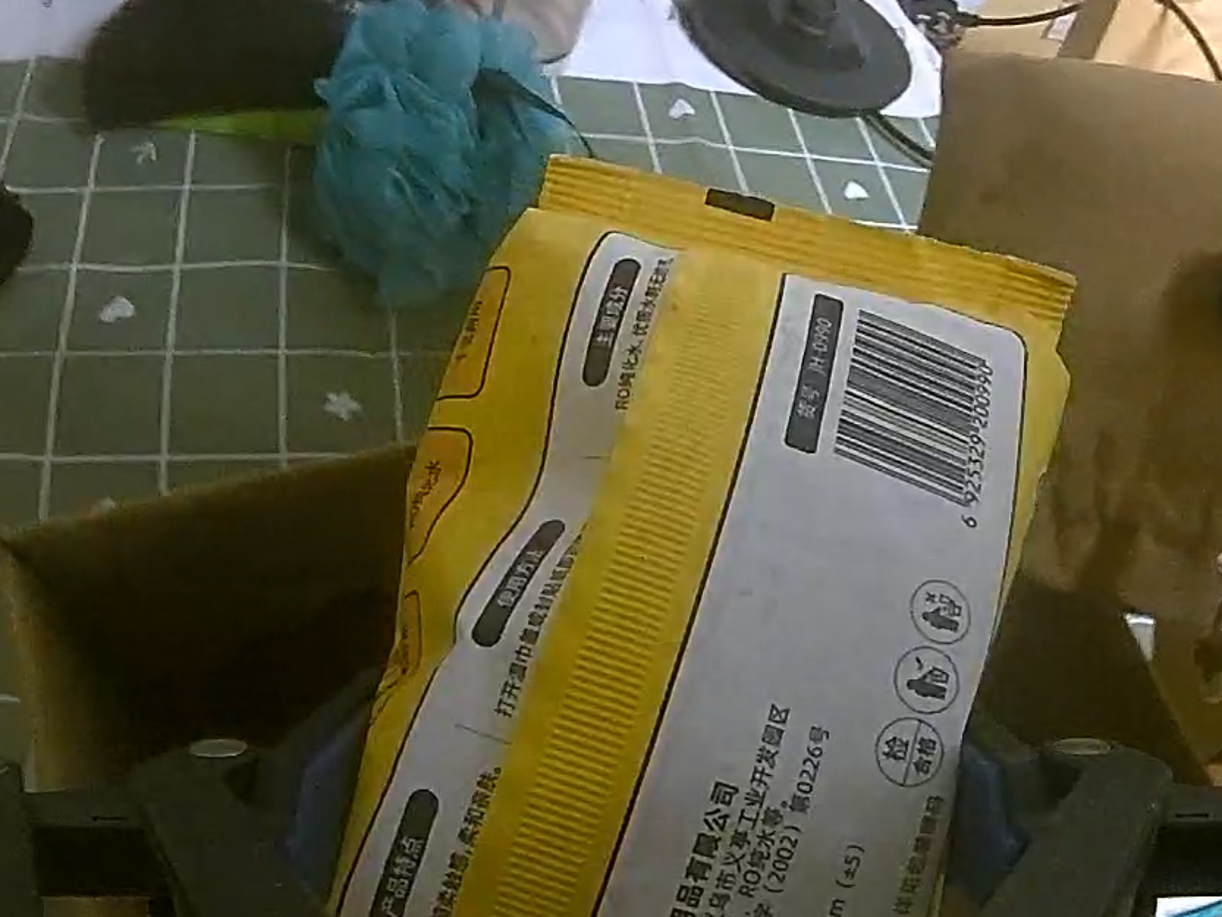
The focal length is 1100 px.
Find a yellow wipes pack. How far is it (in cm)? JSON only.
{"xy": [723, 479], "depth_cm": 12.3}
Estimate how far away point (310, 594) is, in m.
0.26
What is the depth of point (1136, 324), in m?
0.19
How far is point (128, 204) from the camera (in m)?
0.44
